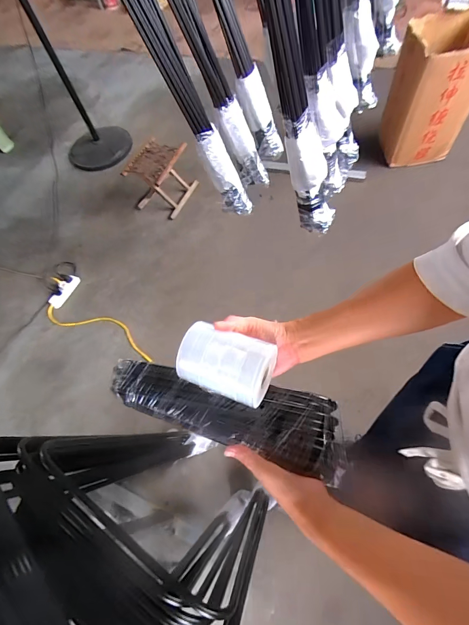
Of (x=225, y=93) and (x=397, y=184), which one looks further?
(x=397, y=184)

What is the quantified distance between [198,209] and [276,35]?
118.8cm

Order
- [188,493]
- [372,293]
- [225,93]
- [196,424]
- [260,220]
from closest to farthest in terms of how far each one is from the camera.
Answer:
1. [372,293]
2. [196,424]
3. [225,93]
4. [188,493]
5. [260,220]

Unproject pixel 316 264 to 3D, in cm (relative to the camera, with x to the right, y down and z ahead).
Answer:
(49.7, -29.2, 196.1)

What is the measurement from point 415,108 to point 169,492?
1854 mm

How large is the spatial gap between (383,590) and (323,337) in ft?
0.777

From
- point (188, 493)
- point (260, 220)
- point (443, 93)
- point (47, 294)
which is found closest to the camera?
point (188, 493)

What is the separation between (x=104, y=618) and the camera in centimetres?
36.9

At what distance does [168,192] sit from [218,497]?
1536 mm

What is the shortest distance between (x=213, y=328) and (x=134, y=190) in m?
1.842

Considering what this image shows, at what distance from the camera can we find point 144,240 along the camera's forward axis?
5.693ft

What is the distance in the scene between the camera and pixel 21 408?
4.292 ft

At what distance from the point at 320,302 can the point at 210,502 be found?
123.2 centimetres

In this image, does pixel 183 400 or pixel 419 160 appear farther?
pixel 419 160

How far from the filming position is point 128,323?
4.876 ft

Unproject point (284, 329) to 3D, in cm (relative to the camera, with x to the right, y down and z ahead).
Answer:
(6.3, 2.1, 40.7)

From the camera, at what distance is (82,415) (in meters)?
1.399

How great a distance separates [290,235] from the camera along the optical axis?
191.5 cm

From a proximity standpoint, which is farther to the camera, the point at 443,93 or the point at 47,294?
the point at 47,294

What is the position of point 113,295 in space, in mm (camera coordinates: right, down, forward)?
(-585, -83, 1564)

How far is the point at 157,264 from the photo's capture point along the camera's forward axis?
5.377 ft

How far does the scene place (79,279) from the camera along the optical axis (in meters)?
1.630

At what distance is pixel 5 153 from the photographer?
2162 millimetres
